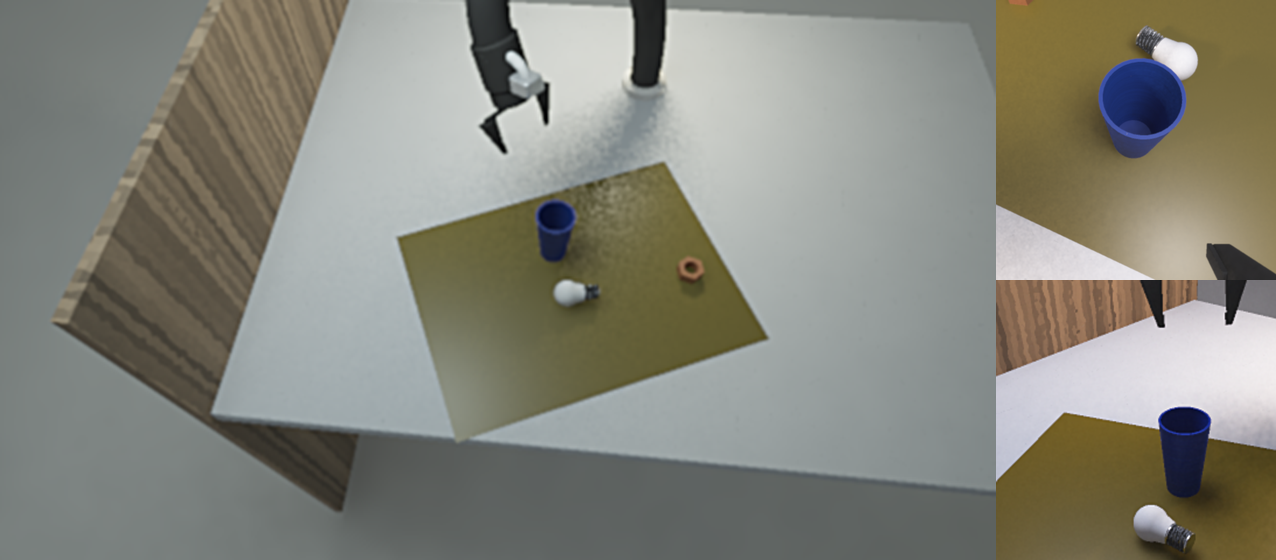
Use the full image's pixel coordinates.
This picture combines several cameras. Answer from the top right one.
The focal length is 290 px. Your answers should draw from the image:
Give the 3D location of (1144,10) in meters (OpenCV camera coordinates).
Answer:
(0.011, -0.164, 0.363)

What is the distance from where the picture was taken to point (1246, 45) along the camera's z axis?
0.358 meters

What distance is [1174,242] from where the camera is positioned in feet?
0.945

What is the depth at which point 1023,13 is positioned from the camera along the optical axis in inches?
13.75

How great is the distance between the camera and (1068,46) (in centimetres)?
34.1

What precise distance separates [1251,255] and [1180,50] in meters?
0.222

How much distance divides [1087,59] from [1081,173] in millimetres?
137

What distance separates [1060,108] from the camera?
319 mm

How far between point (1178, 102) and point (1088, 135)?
0.413 ft

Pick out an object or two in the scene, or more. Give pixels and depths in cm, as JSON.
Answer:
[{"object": "cup", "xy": [1140, 104], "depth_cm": 28.2}, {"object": "bulb", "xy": [1168, 52], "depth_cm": 30.6}]

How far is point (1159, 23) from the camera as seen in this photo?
1.177ft

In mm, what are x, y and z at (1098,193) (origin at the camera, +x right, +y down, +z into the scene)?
(-39, 56, 296)

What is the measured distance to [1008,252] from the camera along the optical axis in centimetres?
27.4

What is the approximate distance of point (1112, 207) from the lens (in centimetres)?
29.3

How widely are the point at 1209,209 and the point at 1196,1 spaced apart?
26.1 cm
